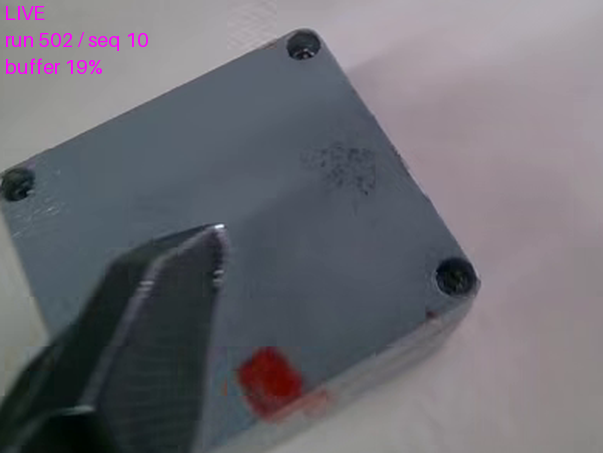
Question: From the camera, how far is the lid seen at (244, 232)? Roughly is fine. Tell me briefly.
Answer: Somewhere near 5 inches.

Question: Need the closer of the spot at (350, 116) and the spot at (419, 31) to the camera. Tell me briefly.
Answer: The spot at (350, 116), I think.

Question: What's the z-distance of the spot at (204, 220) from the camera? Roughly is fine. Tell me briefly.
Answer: Approximately 5 inches.

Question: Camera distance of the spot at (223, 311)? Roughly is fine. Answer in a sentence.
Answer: Its depth is about 5 inches.

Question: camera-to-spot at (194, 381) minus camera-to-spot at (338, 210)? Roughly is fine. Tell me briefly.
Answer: Around -1 inch, I think.

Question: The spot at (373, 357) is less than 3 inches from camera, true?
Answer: no

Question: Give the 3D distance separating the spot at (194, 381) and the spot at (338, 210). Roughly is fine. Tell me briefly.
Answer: About 2 inches.

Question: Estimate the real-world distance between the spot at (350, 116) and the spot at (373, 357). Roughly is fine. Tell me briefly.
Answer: About 2 inches, straight-line.

